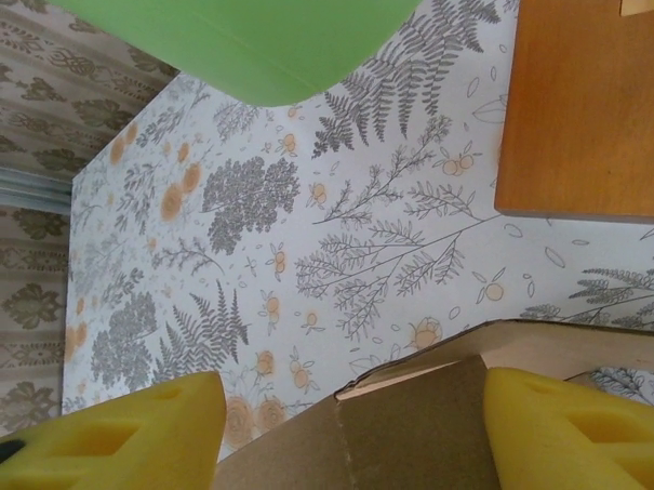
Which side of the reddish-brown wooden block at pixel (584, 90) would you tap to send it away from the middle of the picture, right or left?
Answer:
left
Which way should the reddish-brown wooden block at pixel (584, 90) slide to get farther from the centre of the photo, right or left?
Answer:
right
